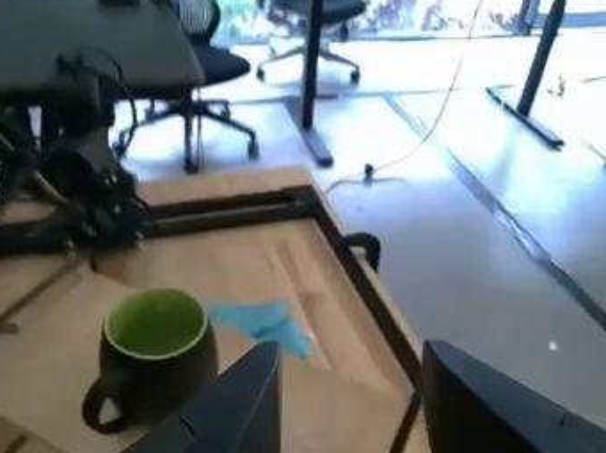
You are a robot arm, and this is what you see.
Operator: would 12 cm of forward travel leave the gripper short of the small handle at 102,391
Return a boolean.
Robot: true
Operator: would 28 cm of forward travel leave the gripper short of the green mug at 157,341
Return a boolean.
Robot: true
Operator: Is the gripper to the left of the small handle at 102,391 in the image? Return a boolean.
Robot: false
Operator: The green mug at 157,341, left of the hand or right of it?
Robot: left
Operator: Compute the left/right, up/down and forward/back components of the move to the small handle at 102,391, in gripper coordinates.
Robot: left by 17.1 cm, then down by 19.7 cm, then forward by 29.3 cm
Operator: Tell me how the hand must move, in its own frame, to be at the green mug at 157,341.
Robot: left by 14.5 cm, then down by 19.3 cm, then forward by 36.8 cm
